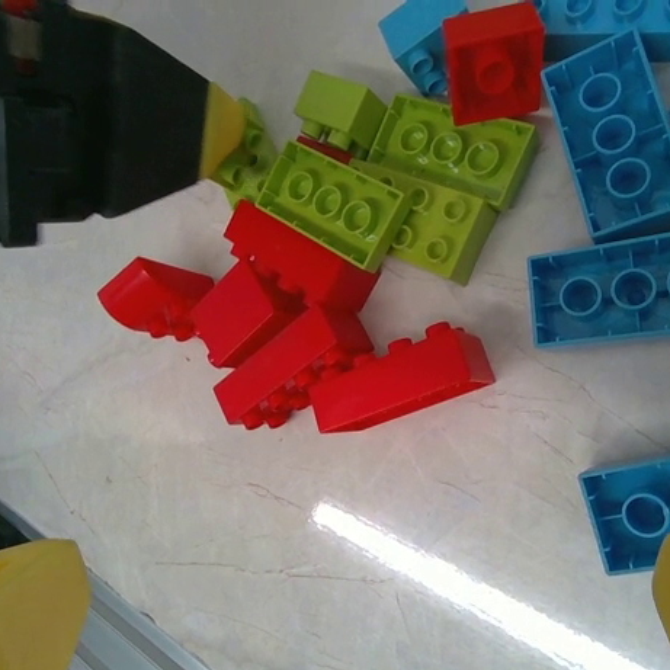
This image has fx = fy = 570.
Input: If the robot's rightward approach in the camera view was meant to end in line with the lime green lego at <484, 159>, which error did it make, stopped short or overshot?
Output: stopped short
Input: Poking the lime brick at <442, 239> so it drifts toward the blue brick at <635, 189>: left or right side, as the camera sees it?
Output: left
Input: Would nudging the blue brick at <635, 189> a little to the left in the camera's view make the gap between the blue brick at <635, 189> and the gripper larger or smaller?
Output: smaller
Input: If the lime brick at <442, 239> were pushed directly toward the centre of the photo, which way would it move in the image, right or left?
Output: left
